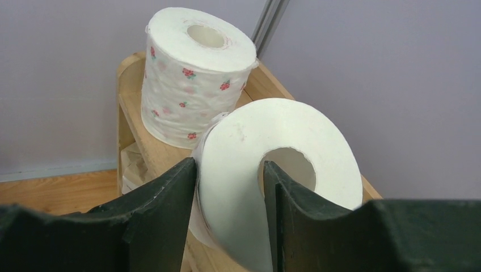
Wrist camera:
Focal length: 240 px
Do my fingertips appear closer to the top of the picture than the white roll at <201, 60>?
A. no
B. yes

A

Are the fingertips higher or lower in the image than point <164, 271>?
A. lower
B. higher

B

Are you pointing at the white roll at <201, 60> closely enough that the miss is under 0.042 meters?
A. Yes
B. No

A

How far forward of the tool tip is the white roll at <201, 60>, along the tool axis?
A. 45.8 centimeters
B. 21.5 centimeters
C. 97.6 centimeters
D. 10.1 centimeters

D

